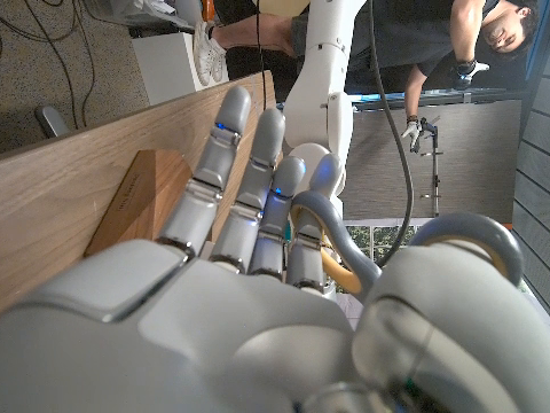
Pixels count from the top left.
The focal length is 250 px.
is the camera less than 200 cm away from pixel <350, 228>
Yes.
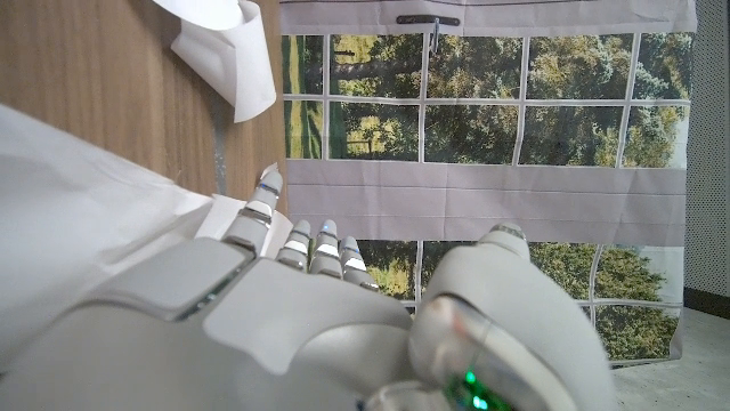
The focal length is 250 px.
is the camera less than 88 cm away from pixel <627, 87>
Yes.
